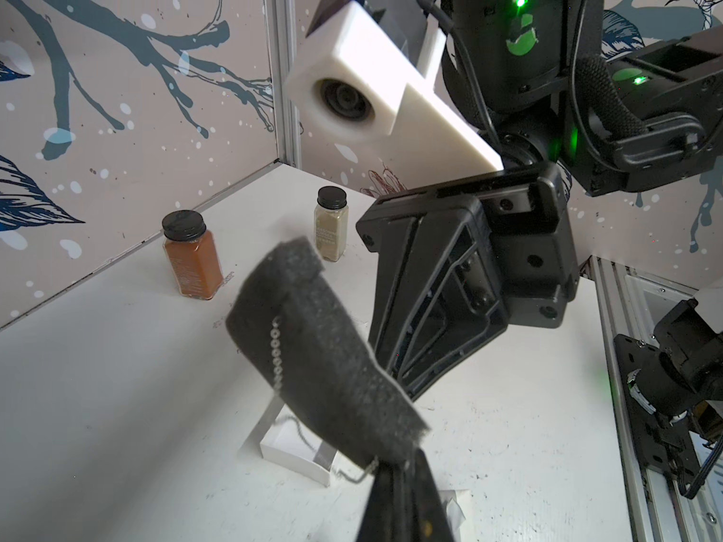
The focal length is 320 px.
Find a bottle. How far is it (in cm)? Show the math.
Location: (191, 253)
Opposite edges: (180, 210), (202, 299)
Apparent span = √((202 - 180)² + (299 - 210)²) = 92 px
Real span ≈ 11.1 cm
Distance = focal length · real span / apparent span = 320 · 11.1 / 92 = 38.6 cm
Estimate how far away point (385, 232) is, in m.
0.154
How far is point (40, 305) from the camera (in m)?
0.411
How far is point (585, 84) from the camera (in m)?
0.174
